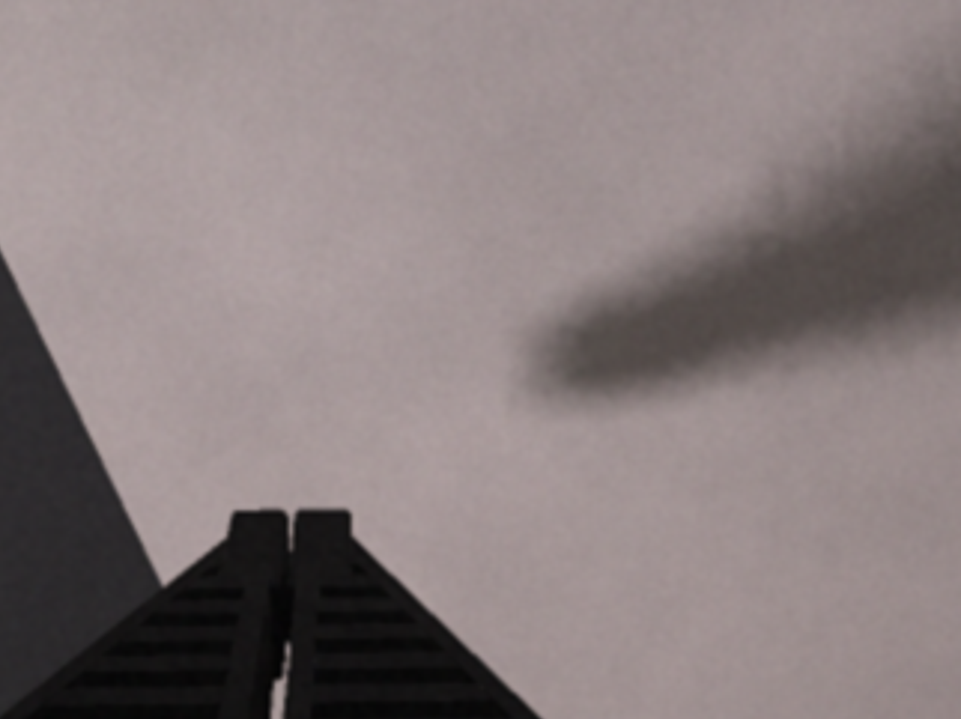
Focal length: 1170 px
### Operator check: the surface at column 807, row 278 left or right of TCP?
right

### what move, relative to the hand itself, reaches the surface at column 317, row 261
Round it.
0.00 metres right, 0.03 metres up, 0.03 metres forward

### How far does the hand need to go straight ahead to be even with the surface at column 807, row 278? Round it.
0.04 metres

